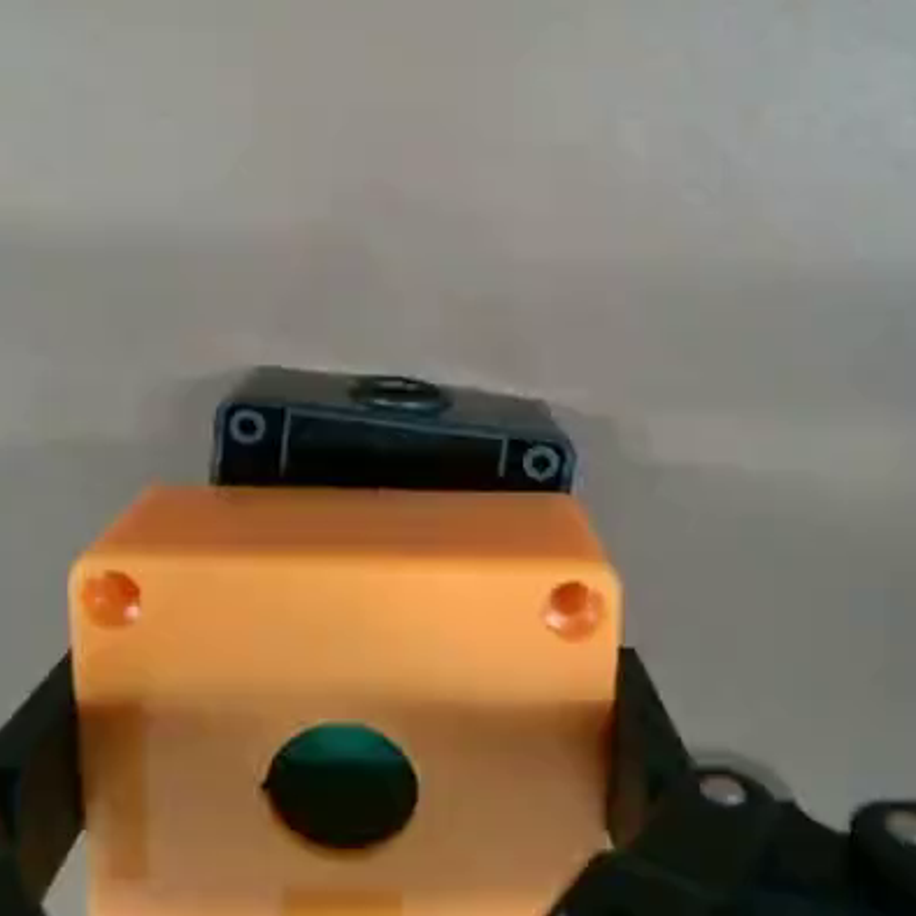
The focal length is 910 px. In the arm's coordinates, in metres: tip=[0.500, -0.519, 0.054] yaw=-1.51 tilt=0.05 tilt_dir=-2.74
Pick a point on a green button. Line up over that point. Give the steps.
Green button: at (345, 779)
Where the gripper would land: (358, 670)
Offset right in the image ≈ -0.001 m
Offset up in the image ≈ -0.002 m
Image right, in the arm's axes = (cos(yaw), sin(yaw)) = (cos(-1.51), sin(-1.51)) = (0.061, -0.998)
Image up, in the arm's axes = (-sin(yaw), cos(yaw)) = (0.998, 0.061)
Move = offset right × image right + offset up × image up = -0.001 × (0.061, -0.998) + (-0.002) × (0.998, 0.061) = (-0.002, 0.001) m
Goal = tip + move = (0.500, -0.519) + (-0.002, 0.001) = (0.498, -0.518) m
Distance to move = √((-0.002)² + 0.001²) = 0.002 m
Lined up before the move (within 0.02 m)? 0.002 < 0.02, so yes
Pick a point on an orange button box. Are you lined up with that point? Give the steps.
Orange button box: at (345, 587)
Where the gripper would land: (358, 670)
Offset right in the image ≈ 0.000 m
Offset up in the image ≈ 0.028 m
Image right, in the arm's axes = (cos(yaw), sin(yaw)) = (cos(-1.51), sin(-1.51)) = (0.061, -0.998)
Image up, in the arm's axes = (-sin(yaw), cos(yaw)) = (0.998, 0.061)
Move = offset right × image right + offset up × image up = 0.000 × (0.061, -0.998) + 0.028 × (0.998, 0.061) = (0.028, 0.002) m
Goal = tip + move = (0.500, -0.519) + (0.028, 0.002) = (0.528, -0.517) m
Distance to move = √(0.028² + 0.002²) = 0.028 m
Lined up (within 0.02 m)? 0.028 ≥ 0.02, so no
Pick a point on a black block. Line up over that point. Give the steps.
Black block: at (391, 438)
Where the gripper would land: (358, 670)
Offset right in the image ≈ 0.006 m
Offset up in the image ≈ 0.036 m
Image right, in the arm's axes = (cos(yaw), sin(yaw)) = (cos(-1.51), sin(-1.51)) = (0.061, -0.998)
Image up, in the arm's axes = (-sin(yaw), cos(yaw)) = (0.998, 0.061)
Move = offset right × image right + offset up × image up = 0.006 × (0.061, -0.998) + 0.036 × (0.998, 0.061) = (0.036, -0.004) m
Goal = tip + move = (0.500, -0.519) + (0.036, -0.004) = (0.536, -0.523) m
Distance to move = √(0.036² + (-0.004)²) = 0.036 m
Lined up before the move (within 0.02 m)? 0.036 ≥ 0.02, so no
